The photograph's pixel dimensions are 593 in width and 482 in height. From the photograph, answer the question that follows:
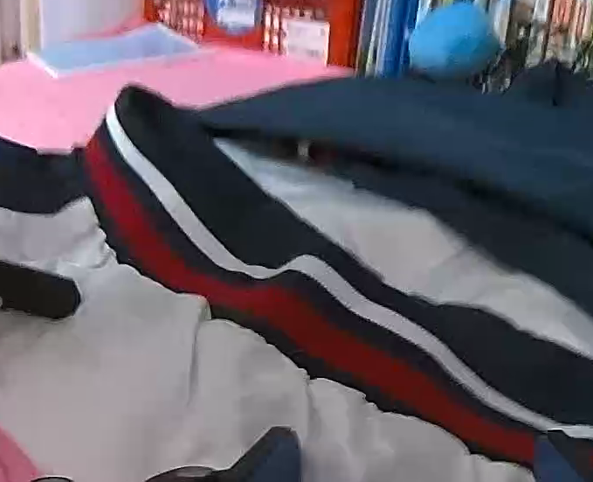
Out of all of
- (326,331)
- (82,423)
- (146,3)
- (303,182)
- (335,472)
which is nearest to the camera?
(335,472)

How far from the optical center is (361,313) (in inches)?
8.62

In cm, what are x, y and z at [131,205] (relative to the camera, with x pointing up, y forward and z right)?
(1.6, 28.7, -7.4)

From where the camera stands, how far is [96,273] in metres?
0.26

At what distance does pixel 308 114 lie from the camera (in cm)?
40.4

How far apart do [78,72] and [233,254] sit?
0.47 metres

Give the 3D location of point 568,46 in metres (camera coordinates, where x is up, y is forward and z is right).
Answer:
(0.176, 0.530, 0.232)

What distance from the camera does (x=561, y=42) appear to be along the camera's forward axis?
1.743 ft

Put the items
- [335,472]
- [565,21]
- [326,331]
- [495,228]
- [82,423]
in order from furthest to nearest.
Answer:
[565,21], [495,228], [326,331], [82,423], [335,472]

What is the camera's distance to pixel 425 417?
0.18 metres

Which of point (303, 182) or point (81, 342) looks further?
point (303, 182)

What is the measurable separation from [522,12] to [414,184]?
1.003 feet

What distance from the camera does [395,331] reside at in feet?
0.70

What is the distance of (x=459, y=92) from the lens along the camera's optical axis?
1.539 ft

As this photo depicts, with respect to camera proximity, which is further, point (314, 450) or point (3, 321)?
point (3, 321)

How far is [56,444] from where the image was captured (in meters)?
0.18

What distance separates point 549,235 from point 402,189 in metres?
0.08

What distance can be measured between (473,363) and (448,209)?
115mm

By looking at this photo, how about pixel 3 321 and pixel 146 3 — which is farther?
pixel 146 3

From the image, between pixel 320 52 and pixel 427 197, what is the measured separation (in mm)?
371

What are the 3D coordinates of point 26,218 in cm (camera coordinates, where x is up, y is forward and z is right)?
(1.2, 28.6, -12.5)

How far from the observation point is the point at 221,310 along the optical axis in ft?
0.73

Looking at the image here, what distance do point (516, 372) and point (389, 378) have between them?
54 mm
